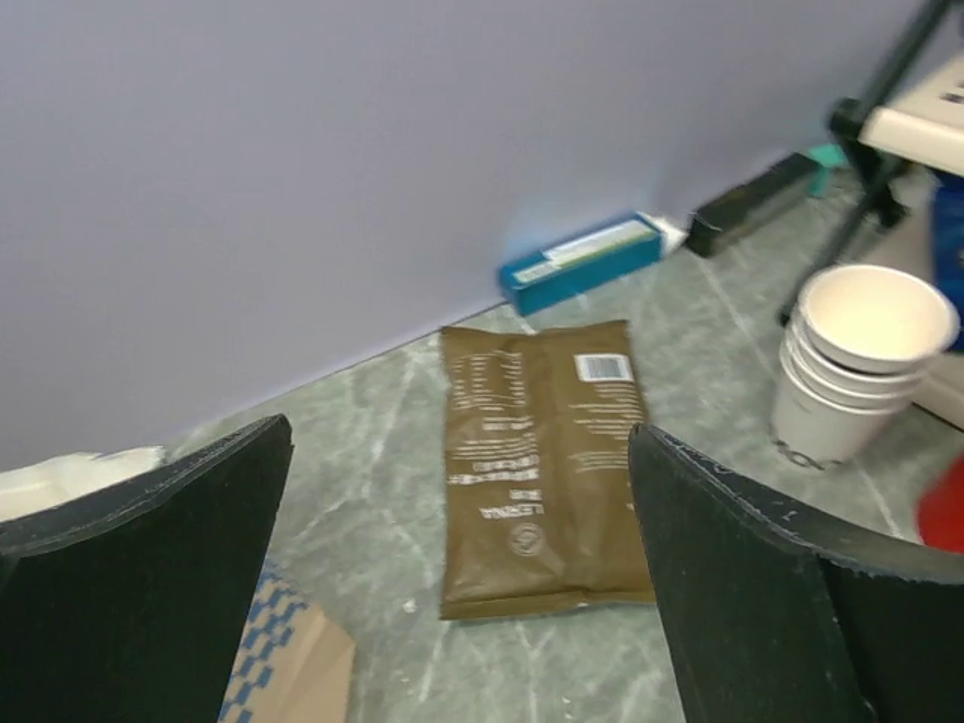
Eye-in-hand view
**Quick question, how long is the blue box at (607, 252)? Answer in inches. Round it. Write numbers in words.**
eight inches

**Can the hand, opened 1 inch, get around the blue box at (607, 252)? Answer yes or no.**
no

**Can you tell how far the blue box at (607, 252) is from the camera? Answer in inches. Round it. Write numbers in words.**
twenty-six inches

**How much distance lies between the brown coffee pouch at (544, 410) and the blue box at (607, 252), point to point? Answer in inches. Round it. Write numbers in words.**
nine inches

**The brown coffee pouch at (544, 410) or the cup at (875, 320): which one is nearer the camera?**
the cup

